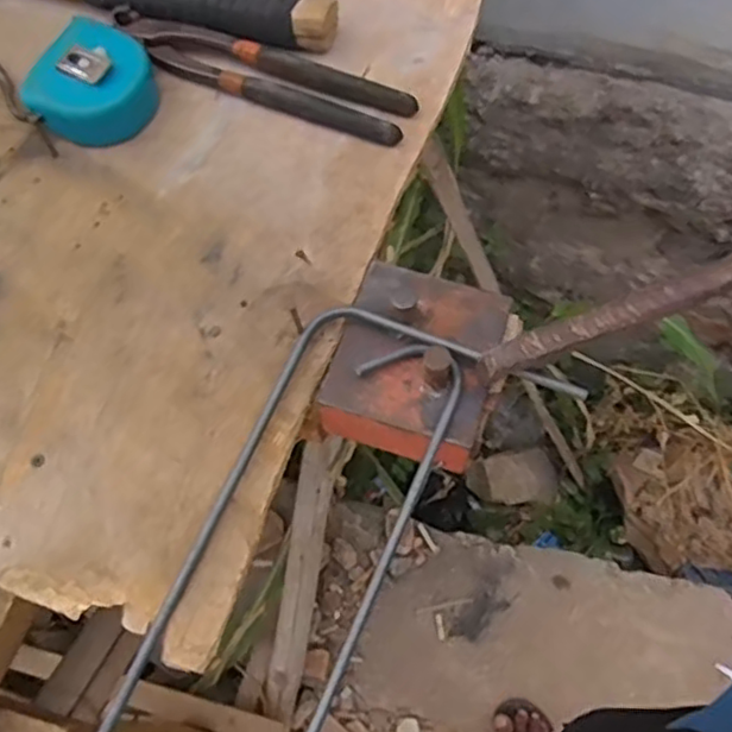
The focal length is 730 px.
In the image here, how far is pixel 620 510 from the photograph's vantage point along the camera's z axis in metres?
1.791

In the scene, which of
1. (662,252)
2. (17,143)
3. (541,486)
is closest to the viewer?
(17,143)

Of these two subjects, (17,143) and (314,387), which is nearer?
(314,387)

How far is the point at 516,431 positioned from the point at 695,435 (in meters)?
0.554

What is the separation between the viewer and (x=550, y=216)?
1.502m

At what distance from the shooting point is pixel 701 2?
1.106m

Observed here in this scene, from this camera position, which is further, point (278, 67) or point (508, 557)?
point (508, 557)

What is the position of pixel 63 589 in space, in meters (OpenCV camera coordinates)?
(-0.159, 0.117, 0.383)

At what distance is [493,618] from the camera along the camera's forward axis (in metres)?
1.302

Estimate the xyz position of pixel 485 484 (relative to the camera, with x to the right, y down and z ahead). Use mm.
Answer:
(295, 292, 1811)

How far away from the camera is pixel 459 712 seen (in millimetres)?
1238

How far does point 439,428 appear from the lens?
40.5 centimetres

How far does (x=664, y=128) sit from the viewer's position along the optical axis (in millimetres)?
1266

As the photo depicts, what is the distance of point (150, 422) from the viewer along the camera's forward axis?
416 millimetres

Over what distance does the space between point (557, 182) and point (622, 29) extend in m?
0.304

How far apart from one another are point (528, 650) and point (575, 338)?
106.1cm

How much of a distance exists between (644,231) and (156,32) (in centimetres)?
120.9

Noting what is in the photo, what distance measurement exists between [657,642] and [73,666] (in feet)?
3.383

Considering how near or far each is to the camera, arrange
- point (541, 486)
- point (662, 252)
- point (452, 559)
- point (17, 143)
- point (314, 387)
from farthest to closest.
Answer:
point (541, 486), point (662, 252), point (452, 559), point (17, 143), point (314, 387)

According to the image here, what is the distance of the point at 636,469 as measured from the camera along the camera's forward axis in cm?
183.5

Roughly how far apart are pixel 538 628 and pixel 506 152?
2.836 ft

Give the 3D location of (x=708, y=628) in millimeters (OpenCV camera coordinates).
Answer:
(596, 456, 1277)

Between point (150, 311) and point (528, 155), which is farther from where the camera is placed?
point (528, 155)
